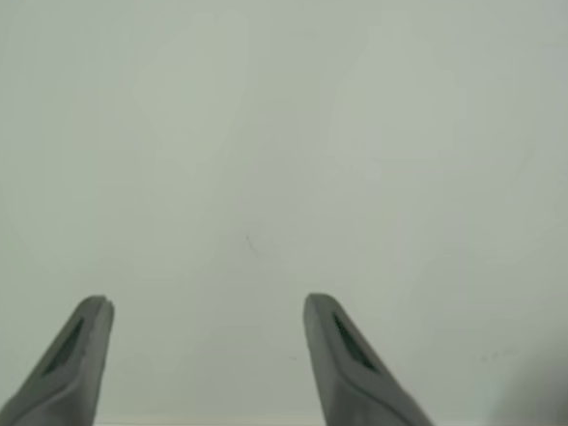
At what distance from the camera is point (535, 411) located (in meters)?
0.748

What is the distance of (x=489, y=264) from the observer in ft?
2.118

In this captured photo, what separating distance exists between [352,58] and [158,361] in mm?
442

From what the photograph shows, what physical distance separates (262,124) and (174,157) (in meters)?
0.105

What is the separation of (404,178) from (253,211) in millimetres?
178

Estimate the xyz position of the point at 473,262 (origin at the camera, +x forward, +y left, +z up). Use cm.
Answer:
(64.1, -23.6, -6.5)

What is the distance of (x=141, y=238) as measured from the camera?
0.555 meters

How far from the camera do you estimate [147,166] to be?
0.532 m

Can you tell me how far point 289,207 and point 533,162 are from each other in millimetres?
287

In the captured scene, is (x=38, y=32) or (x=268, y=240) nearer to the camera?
(x=38, y=32)

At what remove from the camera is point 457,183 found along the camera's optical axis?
602 mm

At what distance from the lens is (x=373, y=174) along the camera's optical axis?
58.1 centimetres

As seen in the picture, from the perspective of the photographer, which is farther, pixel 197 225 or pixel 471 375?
pixel 471 375

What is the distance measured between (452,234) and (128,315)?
41.9 cm

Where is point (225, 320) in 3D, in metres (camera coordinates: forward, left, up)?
(0.610, 0.076, -0.142)

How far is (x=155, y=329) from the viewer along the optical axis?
1.955 ft

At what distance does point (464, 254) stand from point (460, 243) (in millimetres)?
17

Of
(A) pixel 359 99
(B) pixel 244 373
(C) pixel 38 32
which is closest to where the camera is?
(C) pixel 38 32

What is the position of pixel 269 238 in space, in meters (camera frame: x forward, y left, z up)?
(0.584, 0.018, -0.031)

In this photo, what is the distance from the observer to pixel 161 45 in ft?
1.637

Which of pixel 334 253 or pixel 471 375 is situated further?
pixel 471 375

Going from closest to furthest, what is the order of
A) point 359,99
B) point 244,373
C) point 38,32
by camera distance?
point 38,32
point 359,99
point 244,373

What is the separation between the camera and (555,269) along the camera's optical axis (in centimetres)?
66.5
